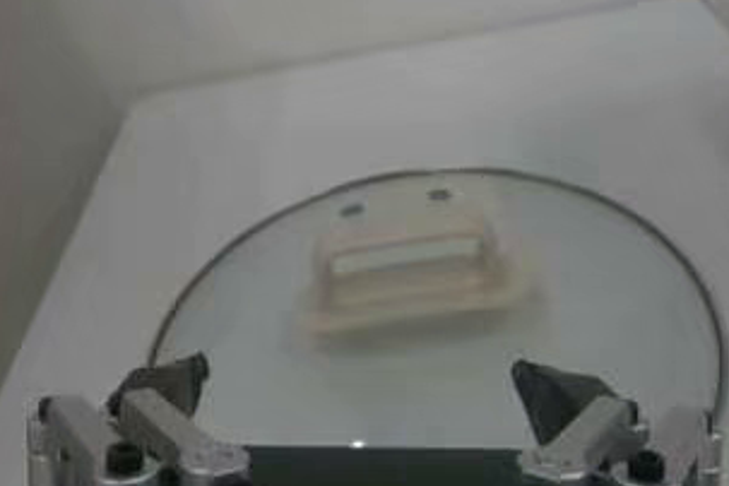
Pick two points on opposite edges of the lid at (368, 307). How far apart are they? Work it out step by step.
True span ≈ 28.0 cm
Edge pixels: (174, 307), (713, 307)
Apparent span = 713 - 174 = 539 px
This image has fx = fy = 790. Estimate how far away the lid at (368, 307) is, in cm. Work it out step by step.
Depth = focal length · true span / apparent span = 790 · 28.0 / 539 = 41.0 cm
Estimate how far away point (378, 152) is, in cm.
55.2
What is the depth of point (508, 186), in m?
0.483
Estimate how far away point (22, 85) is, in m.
0.722
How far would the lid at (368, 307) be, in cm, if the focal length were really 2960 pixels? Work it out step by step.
Depth = focal length · true span / apparent span = 2960 · 28.0 / 539 = 153.8 cm
